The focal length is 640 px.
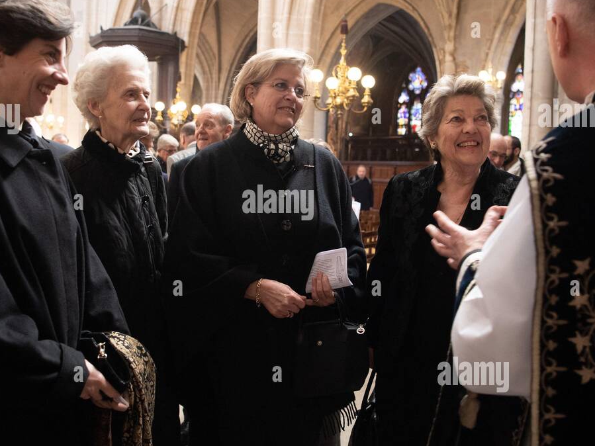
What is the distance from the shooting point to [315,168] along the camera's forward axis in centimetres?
232

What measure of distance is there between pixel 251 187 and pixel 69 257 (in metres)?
0.79

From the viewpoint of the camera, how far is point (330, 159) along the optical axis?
2.40 m

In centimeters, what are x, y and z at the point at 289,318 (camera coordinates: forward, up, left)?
(222, -33, 3)

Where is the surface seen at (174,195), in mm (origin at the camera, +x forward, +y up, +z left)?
(2393, 104, 466)

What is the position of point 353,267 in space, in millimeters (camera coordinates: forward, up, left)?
(2323, -163, -205)

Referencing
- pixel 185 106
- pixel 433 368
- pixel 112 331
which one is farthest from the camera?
pixel 185 106

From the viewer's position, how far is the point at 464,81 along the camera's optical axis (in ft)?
7.45

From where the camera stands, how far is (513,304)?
1358 millimetres

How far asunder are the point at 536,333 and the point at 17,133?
1.30 m

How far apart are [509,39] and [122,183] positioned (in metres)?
13.6

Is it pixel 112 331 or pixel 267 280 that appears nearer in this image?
pixel 112 331

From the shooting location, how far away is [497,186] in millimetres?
2214

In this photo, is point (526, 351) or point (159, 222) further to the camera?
point (159, 222)

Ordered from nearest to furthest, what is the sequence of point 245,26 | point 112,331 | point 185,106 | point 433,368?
point 112,331 < point 433,368 < point 185,106 < point 245,26

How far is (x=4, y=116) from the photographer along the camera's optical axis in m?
1.54

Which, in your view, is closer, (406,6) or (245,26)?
(406,6)

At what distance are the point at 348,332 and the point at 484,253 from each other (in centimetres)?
84

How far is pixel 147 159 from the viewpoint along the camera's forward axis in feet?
7.98

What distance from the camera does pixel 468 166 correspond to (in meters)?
2.23

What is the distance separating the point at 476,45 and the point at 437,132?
13349 millimetres

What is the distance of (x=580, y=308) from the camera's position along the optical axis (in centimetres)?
132

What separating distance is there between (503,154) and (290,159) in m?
3.36
